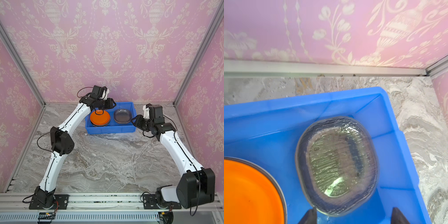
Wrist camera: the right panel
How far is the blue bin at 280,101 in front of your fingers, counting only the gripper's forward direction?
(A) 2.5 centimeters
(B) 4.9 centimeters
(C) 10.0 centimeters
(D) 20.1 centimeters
(C)
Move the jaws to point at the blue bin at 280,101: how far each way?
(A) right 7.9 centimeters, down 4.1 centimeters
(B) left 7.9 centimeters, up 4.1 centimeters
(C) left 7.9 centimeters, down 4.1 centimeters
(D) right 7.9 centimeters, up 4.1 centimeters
(B)
